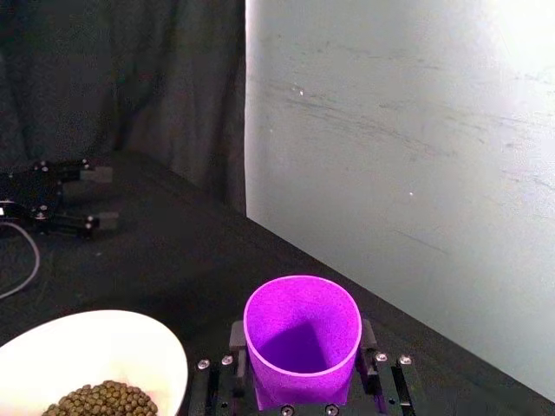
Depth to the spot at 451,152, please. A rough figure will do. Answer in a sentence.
The distance from the camera to the spot at 451,152 is 609 mm.

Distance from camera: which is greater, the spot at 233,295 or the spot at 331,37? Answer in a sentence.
For the spot at 233,295 versus the spot at 331,37, the deeper object is the spot at 331,37.

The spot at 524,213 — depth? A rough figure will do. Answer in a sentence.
From the lens, the spot at 524,213 is about 554 mm away.

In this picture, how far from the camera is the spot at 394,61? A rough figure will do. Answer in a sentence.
The distance from the camera to the spot at 394,61 comes out to 640 mm.

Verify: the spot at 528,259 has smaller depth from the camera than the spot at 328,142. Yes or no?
yes

